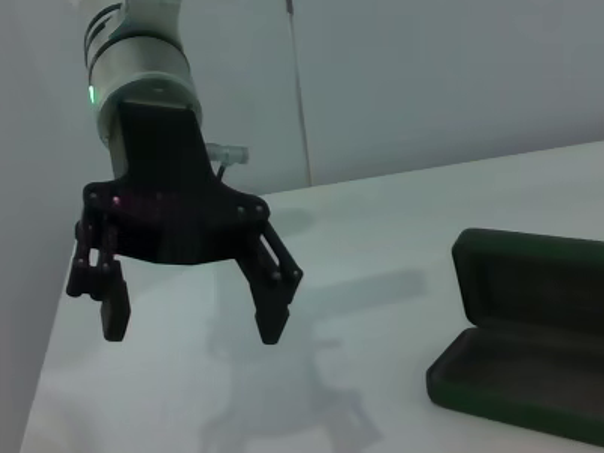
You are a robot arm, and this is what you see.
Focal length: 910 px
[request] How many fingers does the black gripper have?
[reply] The gripper has two fingers.
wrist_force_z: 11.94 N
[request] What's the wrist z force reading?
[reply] 11.94 N
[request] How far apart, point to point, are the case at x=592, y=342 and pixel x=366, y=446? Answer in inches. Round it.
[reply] 6
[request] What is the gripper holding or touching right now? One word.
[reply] Nothing
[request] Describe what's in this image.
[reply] A black robot gripper on a pale arm is over a white surface, with an open dark green case on the right.
